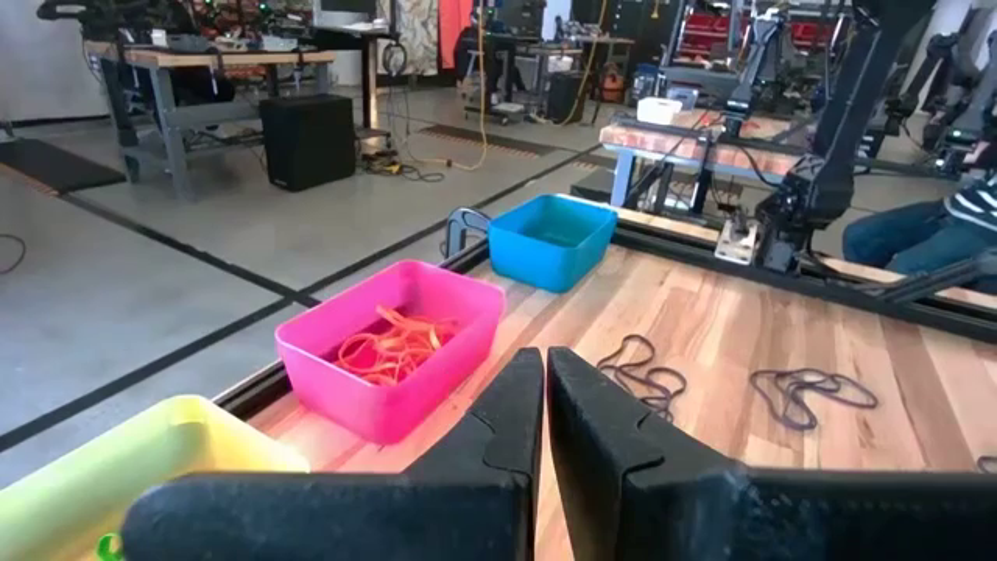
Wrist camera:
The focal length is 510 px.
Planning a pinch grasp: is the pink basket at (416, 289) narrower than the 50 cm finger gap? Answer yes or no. yes
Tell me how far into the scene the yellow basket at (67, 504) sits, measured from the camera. The yellow basket at (67, 504) lies at roughly 28.7 cm from the camera.
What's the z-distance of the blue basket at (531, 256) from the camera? The camera sees the blue basket at (531, 256) at a depth of 62.9 cm.
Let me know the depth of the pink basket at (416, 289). The camera sees the pink basket at (416, 289) at a depth of 54.4 cm.
